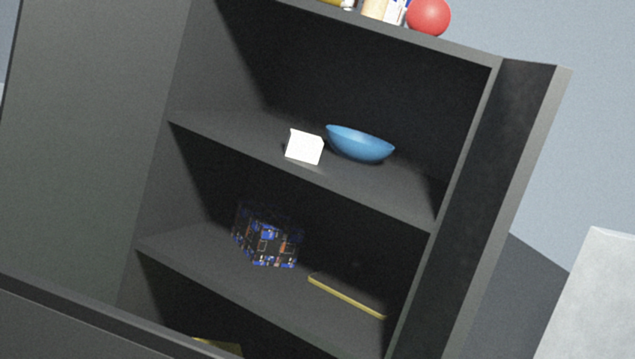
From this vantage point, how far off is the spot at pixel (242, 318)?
126.6 cm, roughly.
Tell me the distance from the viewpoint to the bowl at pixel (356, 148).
Around 95.7 cm.
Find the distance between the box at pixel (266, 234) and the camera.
Approximately 102.2 cm.
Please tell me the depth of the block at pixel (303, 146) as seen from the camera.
Somewhere near 87.8 cm.
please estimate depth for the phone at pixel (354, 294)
102.1 cm or so.
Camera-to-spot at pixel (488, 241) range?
Maybe 54.8 cm.
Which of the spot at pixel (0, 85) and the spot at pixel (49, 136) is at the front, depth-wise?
Closer: the spot at pixel (49, 136)
